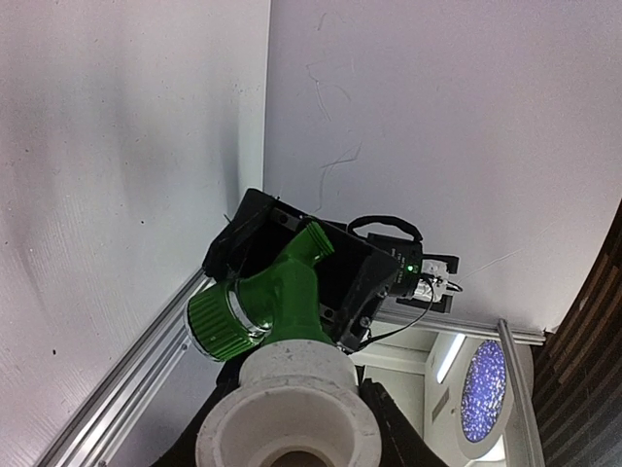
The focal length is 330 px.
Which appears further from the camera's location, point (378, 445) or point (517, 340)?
point (517, 340)

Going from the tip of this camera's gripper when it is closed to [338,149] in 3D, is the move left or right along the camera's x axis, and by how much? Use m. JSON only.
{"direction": "right", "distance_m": 0.084}

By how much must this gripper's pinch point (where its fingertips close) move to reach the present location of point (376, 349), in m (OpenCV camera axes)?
(1.412, 2.284, 5.852)

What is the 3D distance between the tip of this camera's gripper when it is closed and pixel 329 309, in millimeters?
125

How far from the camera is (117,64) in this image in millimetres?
281

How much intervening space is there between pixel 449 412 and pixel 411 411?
1379 mm

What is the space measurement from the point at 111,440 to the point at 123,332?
154 mm

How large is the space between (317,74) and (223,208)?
368 millimetres

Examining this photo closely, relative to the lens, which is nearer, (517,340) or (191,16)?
(191,16)

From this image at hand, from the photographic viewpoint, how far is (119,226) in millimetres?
343

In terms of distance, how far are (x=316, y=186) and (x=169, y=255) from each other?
0.450 meters

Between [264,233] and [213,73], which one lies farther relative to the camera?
[213,73]

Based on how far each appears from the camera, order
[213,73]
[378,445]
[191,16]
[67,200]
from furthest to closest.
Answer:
[213,73] → [191,16] → [67,200] → [378,445]

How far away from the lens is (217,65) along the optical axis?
1.573 ft

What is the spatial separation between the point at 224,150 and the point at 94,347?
394 millimetres

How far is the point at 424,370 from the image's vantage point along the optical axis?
5583mm

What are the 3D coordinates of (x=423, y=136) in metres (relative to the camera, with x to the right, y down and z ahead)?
(0.273, -0.206, 0.698)

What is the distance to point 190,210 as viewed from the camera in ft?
1.644

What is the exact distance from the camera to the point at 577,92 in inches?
21.08

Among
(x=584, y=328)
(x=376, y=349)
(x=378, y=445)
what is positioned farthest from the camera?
(x=376, y=349)

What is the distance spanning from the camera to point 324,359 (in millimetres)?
87

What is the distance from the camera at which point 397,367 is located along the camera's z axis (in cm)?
574.9

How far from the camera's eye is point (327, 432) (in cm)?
6.8

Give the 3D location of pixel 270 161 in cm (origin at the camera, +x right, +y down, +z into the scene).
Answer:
(-8.1, -16.4, 81.7)

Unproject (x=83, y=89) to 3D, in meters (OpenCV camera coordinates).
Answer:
(-0.208, -0.131, 0.247)

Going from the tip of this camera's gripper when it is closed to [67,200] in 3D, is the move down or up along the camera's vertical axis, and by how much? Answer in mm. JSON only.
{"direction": "up", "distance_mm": 77}

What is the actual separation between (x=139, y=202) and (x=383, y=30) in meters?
0.595
